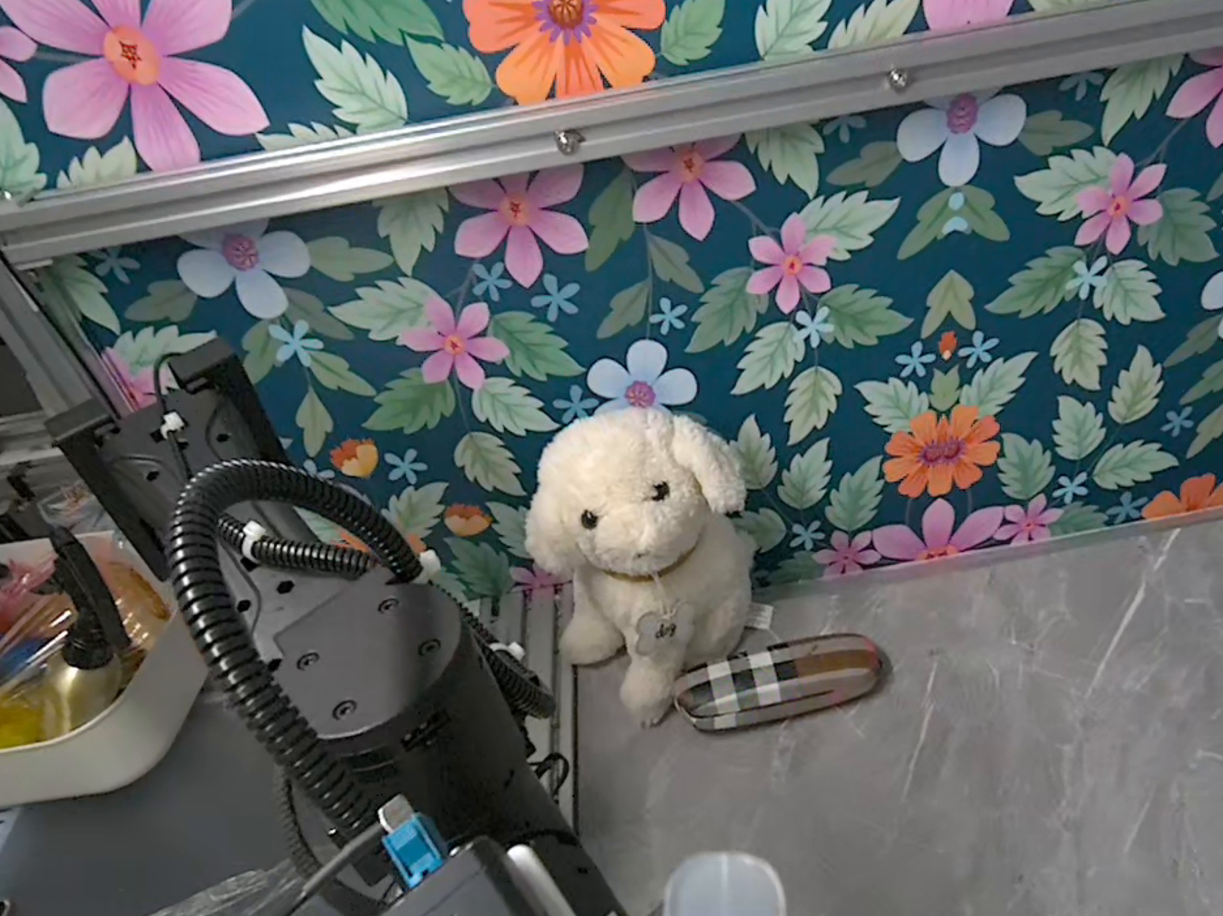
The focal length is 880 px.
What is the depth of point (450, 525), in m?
0.756
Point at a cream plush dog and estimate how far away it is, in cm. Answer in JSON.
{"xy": [634, 479], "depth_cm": 60.5}
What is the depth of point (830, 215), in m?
0.619
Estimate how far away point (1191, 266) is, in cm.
67.2
